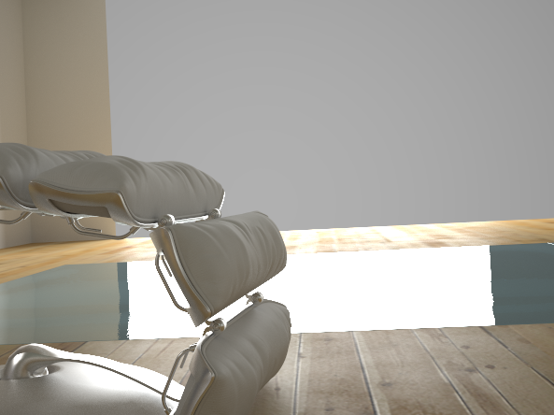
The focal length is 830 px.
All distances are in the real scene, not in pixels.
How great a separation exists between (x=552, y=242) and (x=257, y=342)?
340 centimetres

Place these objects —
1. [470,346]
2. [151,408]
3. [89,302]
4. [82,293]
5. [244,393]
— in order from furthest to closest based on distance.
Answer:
1. [82,293]
2. [89,302]
3. [470,346]
4. [151,408]
5. [244,393]

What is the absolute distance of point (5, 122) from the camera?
6609 millimetres

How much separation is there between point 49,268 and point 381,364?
2986 millimetres

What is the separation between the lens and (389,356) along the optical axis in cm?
165

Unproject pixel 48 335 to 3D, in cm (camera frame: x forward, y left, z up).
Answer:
(211, 58, -32)

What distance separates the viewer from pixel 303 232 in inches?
261

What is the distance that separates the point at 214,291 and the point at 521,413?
0.51 meters

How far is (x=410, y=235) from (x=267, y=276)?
14.2ft

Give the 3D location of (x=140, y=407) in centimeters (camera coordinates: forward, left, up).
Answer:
(123, 20, -29)

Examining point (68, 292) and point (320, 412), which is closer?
point (320, 412)

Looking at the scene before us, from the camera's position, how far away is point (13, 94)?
268 inches

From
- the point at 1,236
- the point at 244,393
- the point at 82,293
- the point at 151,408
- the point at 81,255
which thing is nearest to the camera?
the point at 244,393

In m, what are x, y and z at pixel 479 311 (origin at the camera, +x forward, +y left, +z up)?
(2.15, -0.52, -0.27)

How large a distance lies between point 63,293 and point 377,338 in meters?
1.59

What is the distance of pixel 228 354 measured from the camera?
1.09 m

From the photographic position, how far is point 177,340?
1.94 metres

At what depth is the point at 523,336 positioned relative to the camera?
5.86 feet

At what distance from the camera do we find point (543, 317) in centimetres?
202

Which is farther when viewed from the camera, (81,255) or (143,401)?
(81,255)

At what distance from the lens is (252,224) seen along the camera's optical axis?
4.29ft

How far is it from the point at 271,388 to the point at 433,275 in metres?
1.73

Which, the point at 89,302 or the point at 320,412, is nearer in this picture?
the point at 320,412
